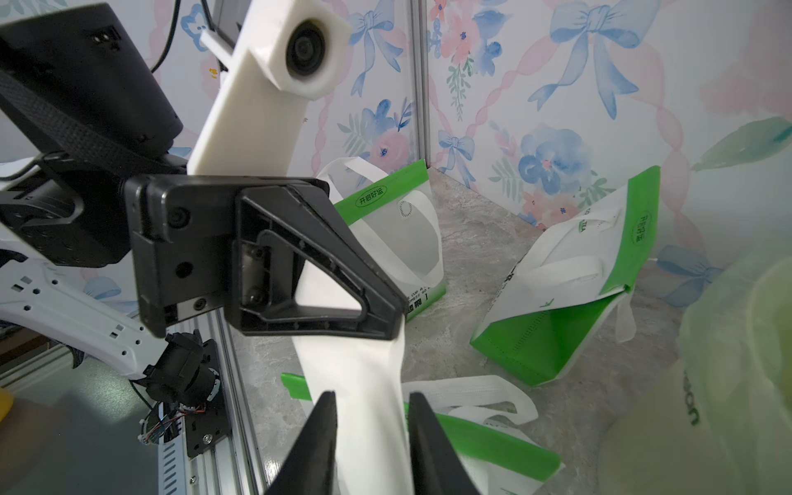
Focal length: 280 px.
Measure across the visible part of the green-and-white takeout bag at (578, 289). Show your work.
Physical span ≈ 25.8 cm
Opposite edges: (479, 350), (652, 245)
Span in pixels = √((652 − 479)² + (350 − 245)²) = 202 px
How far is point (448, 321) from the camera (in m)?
0.537
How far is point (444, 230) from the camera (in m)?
0.703
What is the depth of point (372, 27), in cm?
64.5
